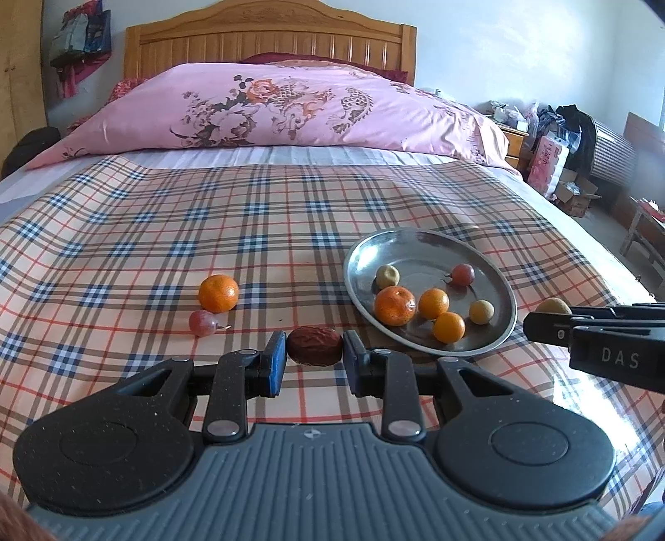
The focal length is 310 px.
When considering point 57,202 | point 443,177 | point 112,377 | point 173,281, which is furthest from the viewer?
point 443,177

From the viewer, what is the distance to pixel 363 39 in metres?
1.619

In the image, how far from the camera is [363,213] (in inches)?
19.24

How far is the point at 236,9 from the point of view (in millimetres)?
1412

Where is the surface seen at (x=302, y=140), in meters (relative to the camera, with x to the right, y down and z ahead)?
(-0.040, -0.339, 0.812)

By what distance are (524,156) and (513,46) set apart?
0.947 metres

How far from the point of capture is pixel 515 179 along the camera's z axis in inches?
34.42

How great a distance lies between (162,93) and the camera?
0.707 metres

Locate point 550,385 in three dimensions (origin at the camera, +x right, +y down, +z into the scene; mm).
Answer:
(215, 113, 208)

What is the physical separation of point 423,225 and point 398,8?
6.584ft

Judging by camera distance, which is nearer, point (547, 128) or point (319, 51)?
point (319, 51)

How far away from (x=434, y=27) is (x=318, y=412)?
239.0 centimetres

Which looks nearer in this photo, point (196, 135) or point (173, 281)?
point (173, 281)

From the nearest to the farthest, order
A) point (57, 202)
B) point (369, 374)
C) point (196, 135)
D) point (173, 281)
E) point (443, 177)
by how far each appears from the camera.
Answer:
point (369, 374)
point (173, 281)
point (57, 202)
point (443, 177)
point (196, 135)

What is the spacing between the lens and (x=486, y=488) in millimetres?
38

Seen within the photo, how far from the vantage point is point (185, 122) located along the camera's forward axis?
2.400 ft

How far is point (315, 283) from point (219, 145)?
2.026ft

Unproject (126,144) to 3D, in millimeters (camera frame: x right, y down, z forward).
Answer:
(-551, -342, 724)

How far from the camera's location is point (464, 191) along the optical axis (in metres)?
0.568

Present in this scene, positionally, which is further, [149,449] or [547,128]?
[547,128]

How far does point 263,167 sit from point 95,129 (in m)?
0.576

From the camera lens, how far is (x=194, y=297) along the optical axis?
32.7 cm

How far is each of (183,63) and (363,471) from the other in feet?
7.179
